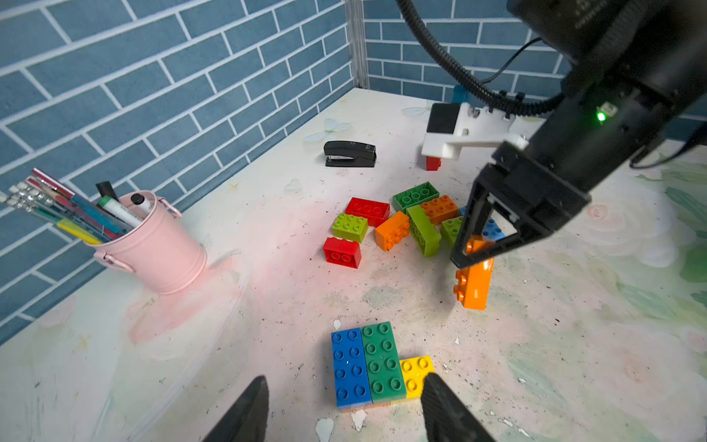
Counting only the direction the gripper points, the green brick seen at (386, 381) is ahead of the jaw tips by 8 centimeters.
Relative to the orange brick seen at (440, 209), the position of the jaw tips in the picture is lower.
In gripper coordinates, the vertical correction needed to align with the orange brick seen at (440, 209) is 4 centimeters down.
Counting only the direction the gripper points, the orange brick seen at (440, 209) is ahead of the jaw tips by 28 centimeters.
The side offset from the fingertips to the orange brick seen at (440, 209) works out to 14 centimeters to the right.
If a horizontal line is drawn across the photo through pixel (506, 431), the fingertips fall above it.
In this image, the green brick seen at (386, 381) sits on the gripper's right.
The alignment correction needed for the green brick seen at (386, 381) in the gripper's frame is 4 centimeters to the right and 13 centimeters down.
